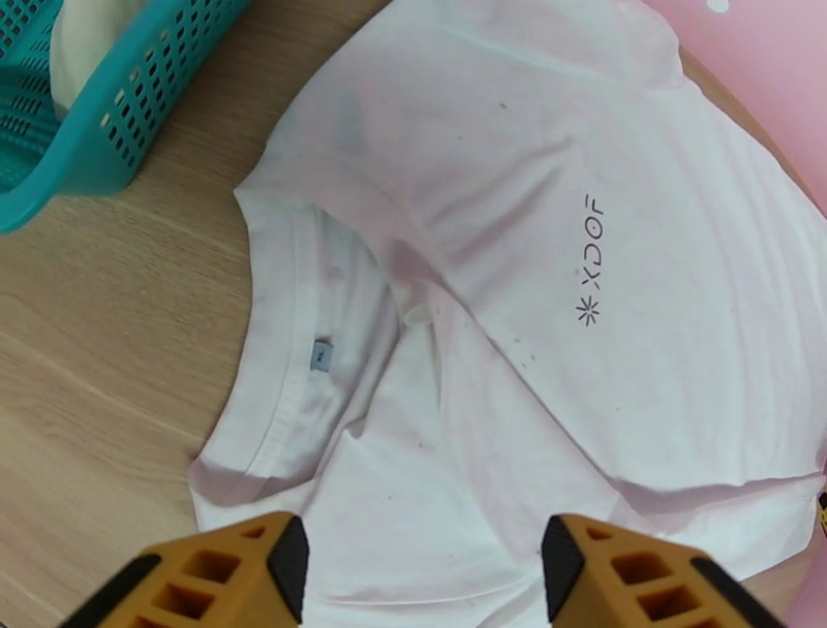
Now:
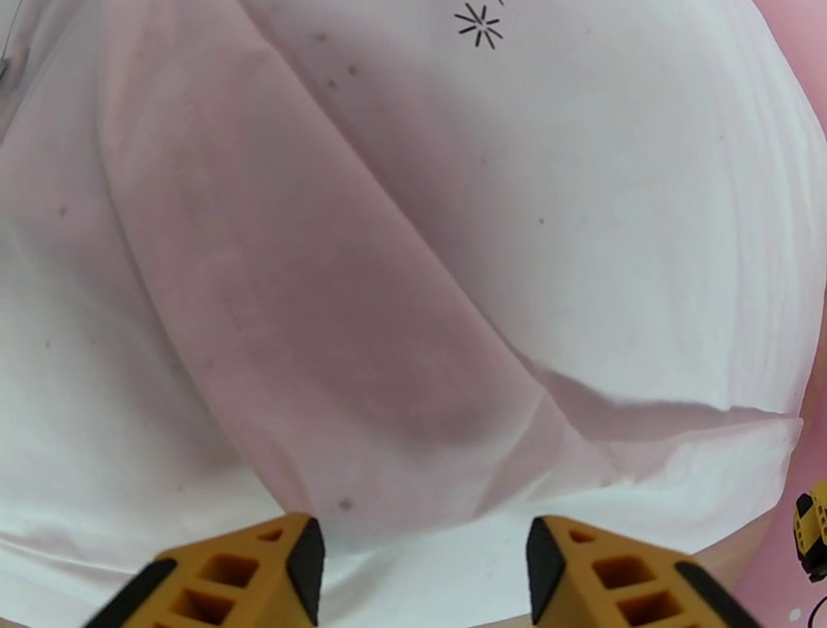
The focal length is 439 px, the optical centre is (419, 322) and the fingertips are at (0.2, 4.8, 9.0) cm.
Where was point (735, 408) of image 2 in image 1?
[750, 482]
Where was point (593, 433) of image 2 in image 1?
[645, 512]
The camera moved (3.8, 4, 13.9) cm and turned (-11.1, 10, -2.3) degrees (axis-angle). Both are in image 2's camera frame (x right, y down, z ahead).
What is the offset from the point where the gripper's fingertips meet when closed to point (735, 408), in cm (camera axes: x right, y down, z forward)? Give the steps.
Match in image 1: (750, 482)
Lens distortion: too large to triangulate
Estimated depth ≈ 22.4 cm
Right of the camera ≈ 21.0 cm
Down from the camera ≈ 5.7 cm
Offset = (right, down, depth) - fingertips = (21.0, 5.7, 22.4) - (0.2, 4.8, 9.0) = (20.8, 0.9, 13.4) cm
Would the fingertips close on that exact spot? no
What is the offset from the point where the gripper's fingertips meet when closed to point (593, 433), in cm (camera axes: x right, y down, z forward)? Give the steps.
Match in image 1: (645, 512)
Lens distortion: too large to triangulate
Estimated depth ≈ 15.8 cm
Right of the camera ≈ 6.9 cm
Down from the camera ≈ 4.4 cm
Offset = (right, down, depth) - fingertips = (6.9, 4.4, 15.8) - (0.2, 4.8, 9.0) = (6.7, -0.4, 6.8) cm
Would the fingertips close on that exact spot? no
